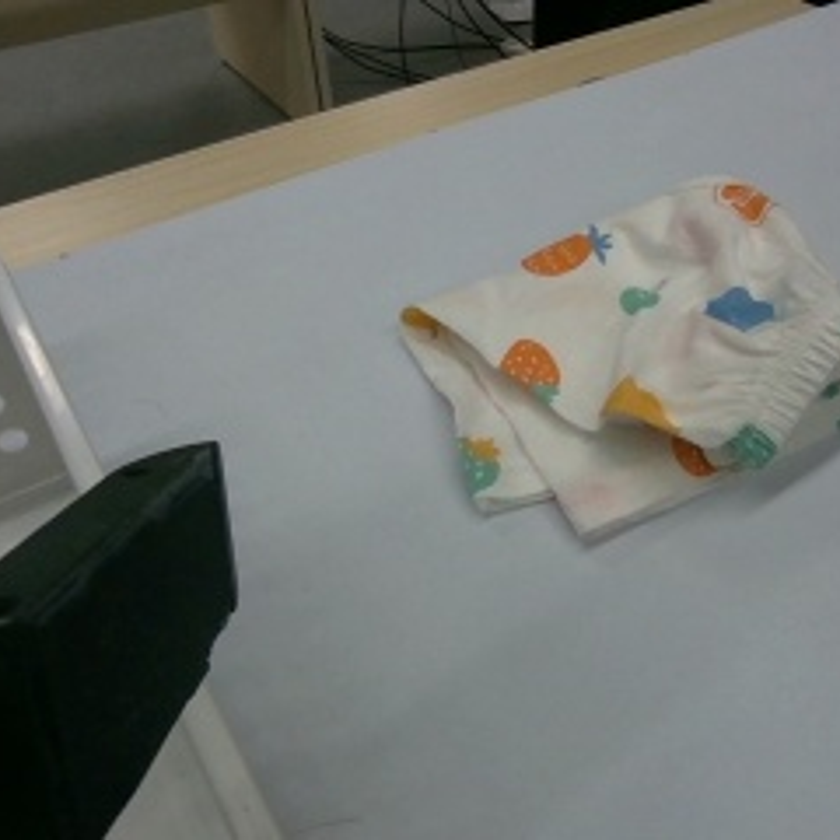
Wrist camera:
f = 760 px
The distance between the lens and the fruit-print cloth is 26.4 cm.
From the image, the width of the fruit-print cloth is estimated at 14.7 cm.
